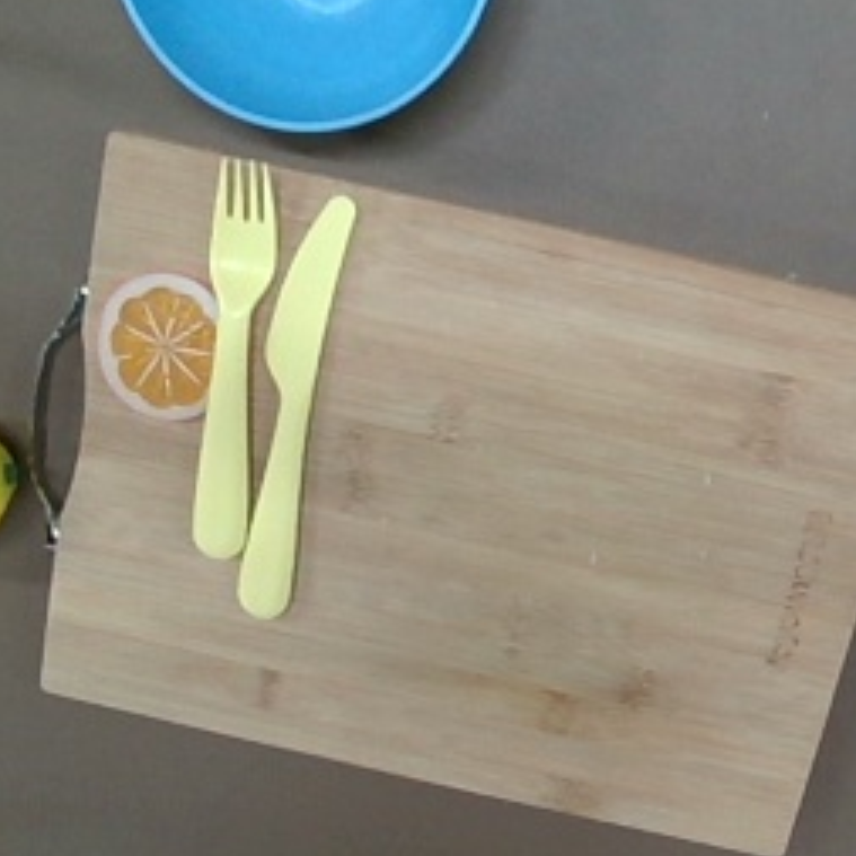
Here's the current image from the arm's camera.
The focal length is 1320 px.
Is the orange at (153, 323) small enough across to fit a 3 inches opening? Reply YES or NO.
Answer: YES.
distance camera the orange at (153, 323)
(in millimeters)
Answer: 515 millimeters.
